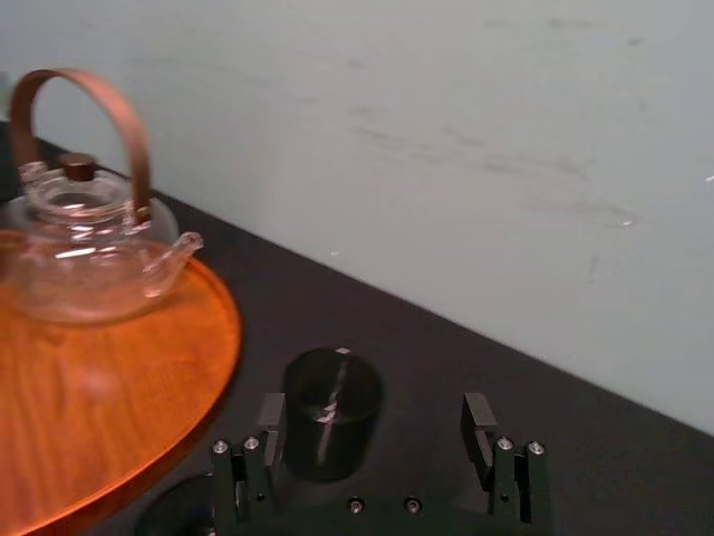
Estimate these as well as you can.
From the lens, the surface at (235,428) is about 31 cm away.
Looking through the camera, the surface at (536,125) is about 38 cm away.
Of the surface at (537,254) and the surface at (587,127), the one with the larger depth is the surface at (537,254).
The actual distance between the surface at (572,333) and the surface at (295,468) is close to 30 cm.
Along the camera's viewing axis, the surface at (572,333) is 43 cm out.
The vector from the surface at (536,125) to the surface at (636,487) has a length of 30 cm.
